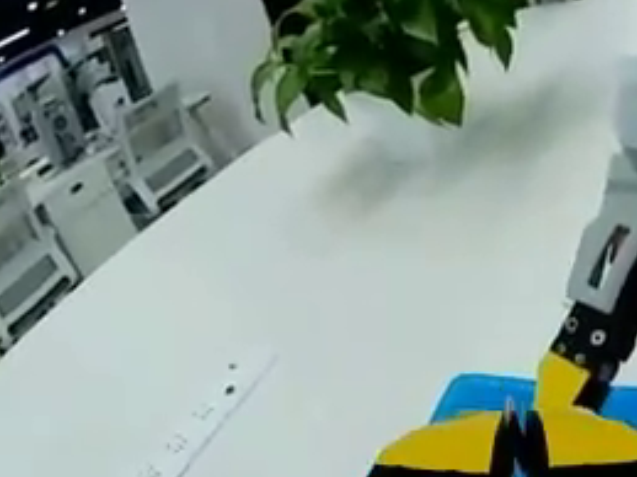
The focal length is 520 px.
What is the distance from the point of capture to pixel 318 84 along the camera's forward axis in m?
0.672

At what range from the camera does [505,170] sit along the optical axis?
0.598 meters

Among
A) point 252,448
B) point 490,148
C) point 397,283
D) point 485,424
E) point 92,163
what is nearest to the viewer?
point 485,424

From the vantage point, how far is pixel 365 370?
1.357 feet

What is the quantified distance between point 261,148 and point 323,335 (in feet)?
2.559

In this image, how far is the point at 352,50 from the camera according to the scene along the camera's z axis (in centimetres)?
61.6

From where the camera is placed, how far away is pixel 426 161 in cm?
73.1

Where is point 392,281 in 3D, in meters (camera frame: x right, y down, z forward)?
(0.071, 0.042, 0.502)

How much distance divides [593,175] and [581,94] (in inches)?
11.27

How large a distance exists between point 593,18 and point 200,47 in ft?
8.325

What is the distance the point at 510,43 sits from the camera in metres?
0.644

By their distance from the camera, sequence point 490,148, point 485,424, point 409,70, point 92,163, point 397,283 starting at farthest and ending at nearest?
point 92,163, point 490,148, point 409,70, point 397,283, point 485,424

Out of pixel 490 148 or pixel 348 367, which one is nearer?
pixel 348 367

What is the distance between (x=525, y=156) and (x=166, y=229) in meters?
0.672

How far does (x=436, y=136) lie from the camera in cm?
79.9

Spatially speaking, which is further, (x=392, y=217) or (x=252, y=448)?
(x=392, y=217)

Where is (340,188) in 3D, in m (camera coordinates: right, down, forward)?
(0.033, -0.074, 0.775)

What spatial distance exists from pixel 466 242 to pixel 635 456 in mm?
445

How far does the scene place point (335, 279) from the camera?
0.553 metres

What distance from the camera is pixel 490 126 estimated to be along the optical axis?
29.27 inches

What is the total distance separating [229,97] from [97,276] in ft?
7.923

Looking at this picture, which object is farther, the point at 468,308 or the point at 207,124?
the point at 207,124

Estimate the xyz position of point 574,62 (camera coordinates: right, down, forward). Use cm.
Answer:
(47.8, -34.1, 86.6)
